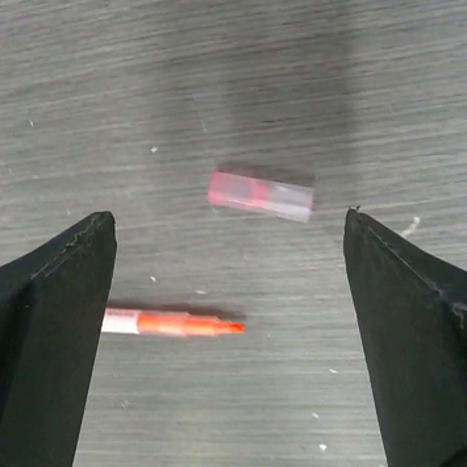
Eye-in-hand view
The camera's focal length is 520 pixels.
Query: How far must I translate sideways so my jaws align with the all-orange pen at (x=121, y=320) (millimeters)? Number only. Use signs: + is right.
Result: -46
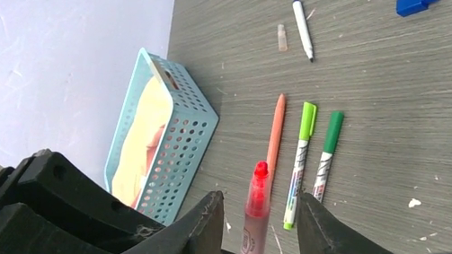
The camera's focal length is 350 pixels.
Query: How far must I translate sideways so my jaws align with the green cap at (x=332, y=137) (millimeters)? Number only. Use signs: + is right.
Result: 71
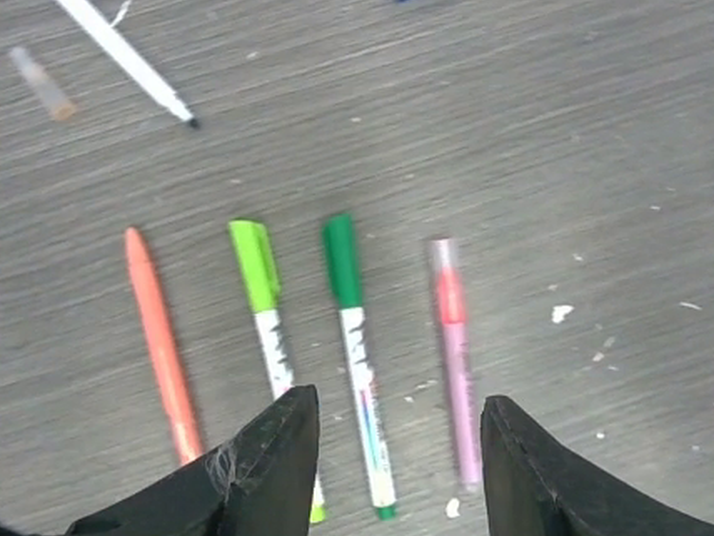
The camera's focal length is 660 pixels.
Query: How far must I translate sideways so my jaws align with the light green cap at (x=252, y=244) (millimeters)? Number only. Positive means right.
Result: -65
